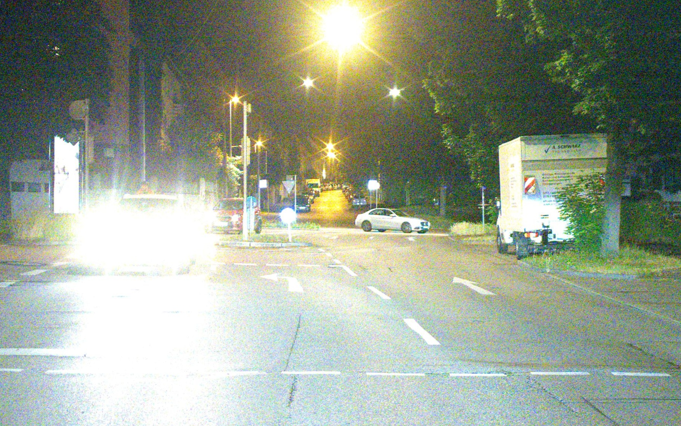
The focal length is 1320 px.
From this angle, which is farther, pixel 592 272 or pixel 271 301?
pixel 592 272

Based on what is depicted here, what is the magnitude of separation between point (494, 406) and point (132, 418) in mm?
2678

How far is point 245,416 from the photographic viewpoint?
9251mm

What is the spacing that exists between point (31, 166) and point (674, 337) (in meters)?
51.8

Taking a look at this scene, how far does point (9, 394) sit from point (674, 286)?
15226mm

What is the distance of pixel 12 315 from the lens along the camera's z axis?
16.7 metres

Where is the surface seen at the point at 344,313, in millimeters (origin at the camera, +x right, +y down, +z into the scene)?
(48, 1328, 17502)

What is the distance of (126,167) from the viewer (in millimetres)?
68537

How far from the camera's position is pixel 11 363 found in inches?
474

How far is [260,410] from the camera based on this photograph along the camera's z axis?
31.2 feet

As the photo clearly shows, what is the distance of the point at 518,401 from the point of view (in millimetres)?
10093

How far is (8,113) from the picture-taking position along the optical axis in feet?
156

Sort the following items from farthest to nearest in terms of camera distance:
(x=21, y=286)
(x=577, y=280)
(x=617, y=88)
(x=617, y=88) > (x=577, y=280) > (x=21, y=286)

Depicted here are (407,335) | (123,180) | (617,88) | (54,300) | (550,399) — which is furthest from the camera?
(123,180)

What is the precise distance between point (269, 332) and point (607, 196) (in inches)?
638

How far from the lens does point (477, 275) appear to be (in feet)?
88.6

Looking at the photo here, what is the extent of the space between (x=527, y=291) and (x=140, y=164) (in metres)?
49.5

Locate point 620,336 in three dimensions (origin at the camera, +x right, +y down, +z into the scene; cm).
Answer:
(325, 142, 1531)

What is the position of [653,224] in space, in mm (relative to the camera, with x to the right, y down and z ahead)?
(9983, 361, 41971)

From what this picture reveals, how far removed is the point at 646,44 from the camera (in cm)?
2622

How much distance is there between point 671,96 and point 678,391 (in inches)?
668

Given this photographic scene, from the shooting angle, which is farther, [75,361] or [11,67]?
[11,67]

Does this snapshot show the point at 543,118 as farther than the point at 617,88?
Yes
